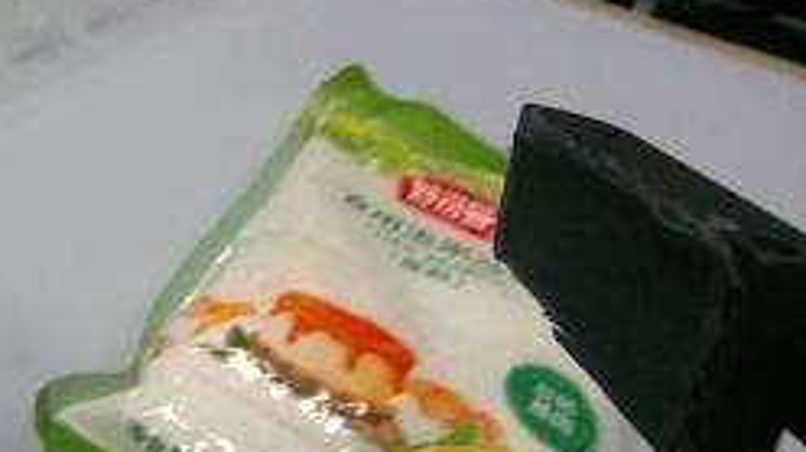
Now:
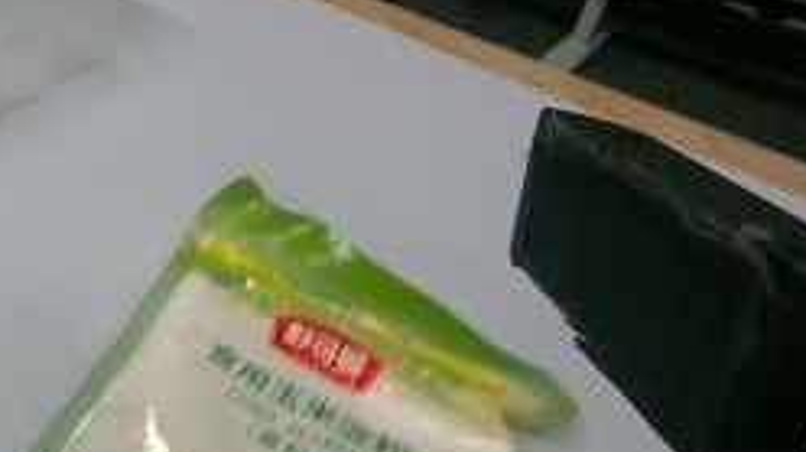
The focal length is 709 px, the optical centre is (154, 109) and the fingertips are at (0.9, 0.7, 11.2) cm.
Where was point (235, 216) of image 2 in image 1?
[351, 98]
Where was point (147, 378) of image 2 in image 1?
[290, 209]
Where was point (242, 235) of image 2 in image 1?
[358, 114]
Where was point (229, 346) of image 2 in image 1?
[360, 195]
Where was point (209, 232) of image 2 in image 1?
[327, 107]
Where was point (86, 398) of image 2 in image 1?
[231, 226]
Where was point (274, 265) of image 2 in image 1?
[394, 135]
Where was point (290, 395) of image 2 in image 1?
[424, 236]
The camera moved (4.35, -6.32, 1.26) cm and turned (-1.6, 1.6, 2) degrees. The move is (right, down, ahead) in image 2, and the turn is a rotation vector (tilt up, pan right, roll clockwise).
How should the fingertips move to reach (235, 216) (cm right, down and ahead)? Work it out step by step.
In image 1: (351, 98)
Lens distortion: small
With the camera's turn undone = (351, 98) rotated by (1.6, -1.6, -2) degrees = (329, 72)
Disparity in y = 72 - 216 = -144 px
Pixels from centre = 72 - 109 = -37 px
Depth = (focal length * move down - pixels from centre * move ahead) / disparity = (709 * (-6.32) - (-37) * 1.26) / (-144) = (-4480.88 - (-46.62)) / (-144) = -4434.26 / (-144) = 30.8 cm
Right of the camera = (x - centre x) * depth / focal length = (235 - 154) * 30.8 / 709 = 3.5 cm
Down from the camera = (y - centre y) * depth / focal length = (216 - 109) * 30.8 / 709 = 4.6 cm
From the fingertips = (right, down, depth) - fingertips = (3.5, 4.6, 30.8) - (0.9, 0.7, 11.2) = (2.6, 3.9, 19.6) cm
Would the fingertips close on that exact spot? no
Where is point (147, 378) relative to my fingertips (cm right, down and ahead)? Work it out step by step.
In image 1: (290, 209)
Lens distortion: small
With the camera's turn undone = (290, 209) rotated by (1.6, -1.6, -2) degrees = (272, 184)
Disparity in y = 184 - 378 = -194 px
Pixels from centre = 184 - 109 = 75 px
Depth = (focal length * move down - pixels from centre * move ahead) / disparity = (709 * (-6.32) - 75 * 1.26) / (-194) = (-4480.88 - 94.5) / (-194) = -4575.38 / (-194) = 23.6 cm
Right of the camera = (x - centre x) * depth / focal length = (147 - 154) * 23.6 / 709 = -0.2 cm
Down from the camera = (y - centre y) * depth / focal length = (378 - 109) * 23.6 / 709 = 9.0 cm
From the fingertips = (right, down, depth) - fingertips = (-0.2, 9.0, 23.6) - (0.9, 0.7, 11.2) = (-1.1, 8.3, 12.4) cm
Would the fingertips close on that exact spot? no
